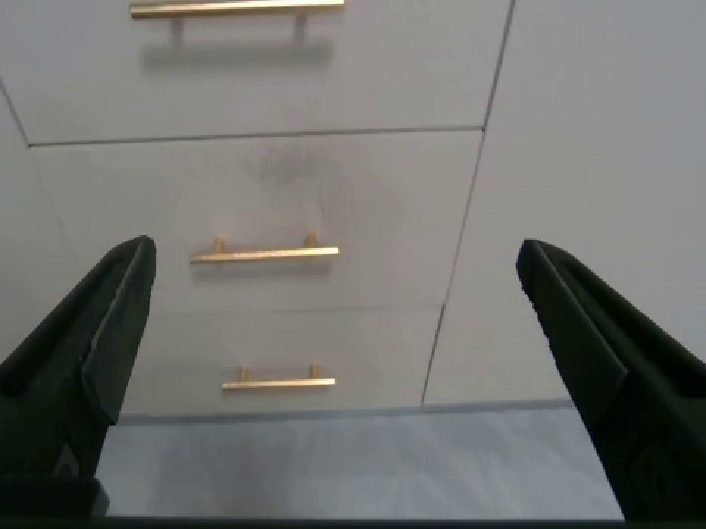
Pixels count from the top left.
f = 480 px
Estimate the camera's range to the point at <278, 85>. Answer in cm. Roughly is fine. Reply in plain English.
In camera coordinates, the point at <278, 85> has a depth of 36 centimeters.
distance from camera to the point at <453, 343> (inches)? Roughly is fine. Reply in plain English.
The range from the camera to the point at <453, 343> is 25 inches.
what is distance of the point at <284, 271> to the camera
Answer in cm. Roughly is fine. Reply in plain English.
The point at <284, 271> sits 50 centimeters from the camera.
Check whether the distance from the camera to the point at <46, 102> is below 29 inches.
yes
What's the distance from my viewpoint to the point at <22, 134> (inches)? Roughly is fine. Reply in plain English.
Measured from the camera, the point at <22, 134> is 14 inches away.
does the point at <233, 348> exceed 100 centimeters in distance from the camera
no
